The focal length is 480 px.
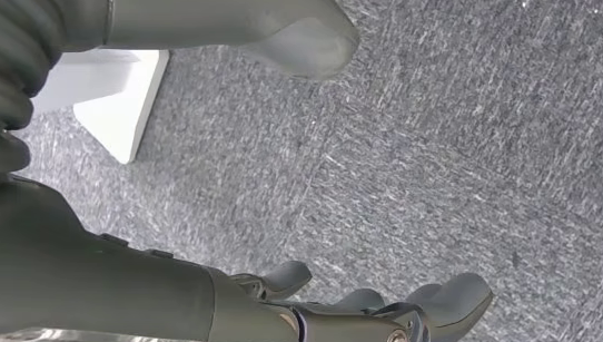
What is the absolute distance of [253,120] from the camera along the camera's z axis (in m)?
1.02

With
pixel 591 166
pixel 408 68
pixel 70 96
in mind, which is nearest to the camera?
pixel 591 166

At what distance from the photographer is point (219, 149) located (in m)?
1.08

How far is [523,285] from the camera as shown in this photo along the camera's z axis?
716 millimetres

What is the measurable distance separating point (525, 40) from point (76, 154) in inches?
47.75

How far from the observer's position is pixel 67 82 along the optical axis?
3.556ft

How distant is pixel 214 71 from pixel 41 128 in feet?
2.39

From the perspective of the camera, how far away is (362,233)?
886 mm

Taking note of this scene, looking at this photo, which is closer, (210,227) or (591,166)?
(591,166)

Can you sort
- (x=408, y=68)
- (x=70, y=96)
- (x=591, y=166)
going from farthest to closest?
(x=70, y=96), (x=408, y=68), (x=591, y=166)

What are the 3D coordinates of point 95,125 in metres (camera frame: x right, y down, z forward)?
(-0.523, -0.117, 1.297)

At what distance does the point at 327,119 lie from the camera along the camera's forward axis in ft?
3.00

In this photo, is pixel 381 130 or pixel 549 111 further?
pixel 381 130

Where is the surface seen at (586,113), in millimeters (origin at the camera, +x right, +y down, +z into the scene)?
(413, -84, 648)

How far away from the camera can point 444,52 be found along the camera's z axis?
30.35 inches

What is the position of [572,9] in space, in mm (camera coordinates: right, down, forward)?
(393, -235, 653)

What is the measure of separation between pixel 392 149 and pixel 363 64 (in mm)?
165

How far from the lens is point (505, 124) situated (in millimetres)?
718

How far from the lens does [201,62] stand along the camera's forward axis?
43.25 inches

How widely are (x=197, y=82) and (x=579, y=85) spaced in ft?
2.57

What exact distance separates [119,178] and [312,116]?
0.62 meters

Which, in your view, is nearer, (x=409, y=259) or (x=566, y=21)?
(x=566, y=21)

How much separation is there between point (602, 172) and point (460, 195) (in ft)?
0.71
